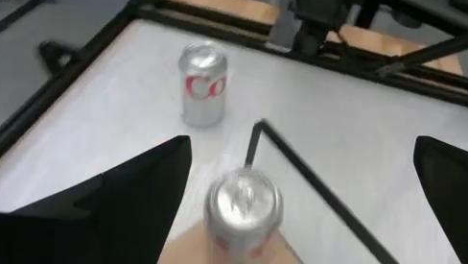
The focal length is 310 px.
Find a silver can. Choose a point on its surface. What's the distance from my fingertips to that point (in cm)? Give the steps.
Where the fingertips would meet: pixel (301, 148), depth ≈ 11.0 cm
Silver can: pixel (202, 62), depth ≈ 40.1 cm
Ahead = object depth − fingertip depth = 40.1 − 11.0 = 29.1 cm
Right of the fingertips ≈ -10.0 cm
Down from the fingertips ≈ -6.0 cm
Distance = √(ahead² + right² + down²) = √(29.1² + (-10.0)² + (-6.0)²) = 31.3 cm
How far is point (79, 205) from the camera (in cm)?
6.0
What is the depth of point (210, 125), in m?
0.478
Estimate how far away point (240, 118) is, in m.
0.497
